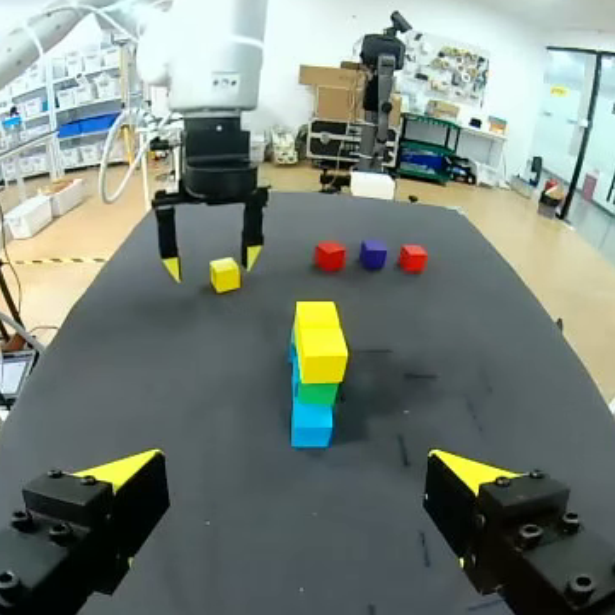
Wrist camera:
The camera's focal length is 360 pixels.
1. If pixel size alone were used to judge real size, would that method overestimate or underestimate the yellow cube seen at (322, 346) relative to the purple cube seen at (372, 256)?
overestimate
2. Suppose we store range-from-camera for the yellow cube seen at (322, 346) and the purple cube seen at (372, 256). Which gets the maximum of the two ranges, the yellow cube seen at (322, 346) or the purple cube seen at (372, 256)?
the purple cube
